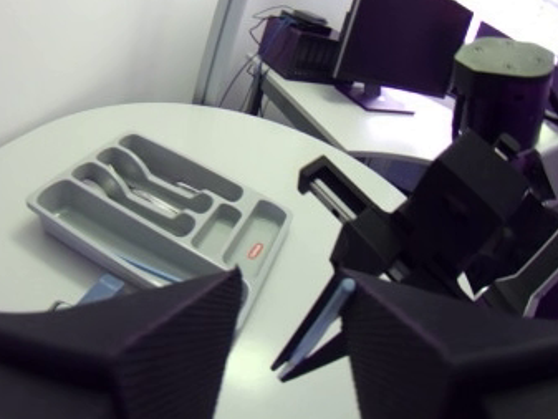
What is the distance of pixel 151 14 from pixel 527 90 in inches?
39.91

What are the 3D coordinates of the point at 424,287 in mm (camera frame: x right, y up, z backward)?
(75, -42, -183)

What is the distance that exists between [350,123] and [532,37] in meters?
1.764

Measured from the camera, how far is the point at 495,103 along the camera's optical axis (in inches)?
6.39

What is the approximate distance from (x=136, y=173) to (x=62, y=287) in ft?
0.860

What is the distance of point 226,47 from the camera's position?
92.8cm

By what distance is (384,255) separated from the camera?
0.610 feet

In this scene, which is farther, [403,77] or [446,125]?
[446,125]

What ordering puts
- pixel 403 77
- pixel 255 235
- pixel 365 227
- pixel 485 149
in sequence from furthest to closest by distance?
1. pixel 403 77
2. pixel 255 235
3. pixel 365 227
4. pixel 485 149

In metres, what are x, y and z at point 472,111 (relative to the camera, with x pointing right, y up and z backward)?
(0.102, 0.050, -0.174)

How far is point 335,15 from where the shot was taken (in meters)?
1.908

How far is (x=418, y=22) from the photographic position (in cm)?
124.2

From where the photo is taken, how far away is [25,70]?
1.958 feet

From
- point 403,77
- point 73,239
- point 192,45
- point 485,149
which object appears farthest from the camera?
point 403,77

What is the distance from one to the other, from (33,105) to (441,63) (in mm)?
1526

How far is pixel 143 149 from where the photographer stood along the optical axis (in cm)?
68.4

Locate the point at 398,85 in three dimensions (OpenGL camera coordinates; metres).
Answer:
(0.479, 0.495, -1.396)

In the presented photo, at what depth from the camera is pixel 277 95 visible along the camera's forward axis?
137.7cm

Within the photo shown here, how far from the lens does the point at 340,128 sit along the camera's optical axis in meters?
1.155

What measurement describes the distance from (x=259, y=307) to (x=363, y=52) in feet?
3.355

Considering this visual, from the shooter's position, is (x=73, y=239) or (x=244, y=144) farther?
(x=244, y=144)

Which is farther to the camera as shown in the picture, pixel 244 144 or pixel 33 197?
pixel 244 144

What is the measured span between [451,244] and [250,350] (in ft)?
1.180
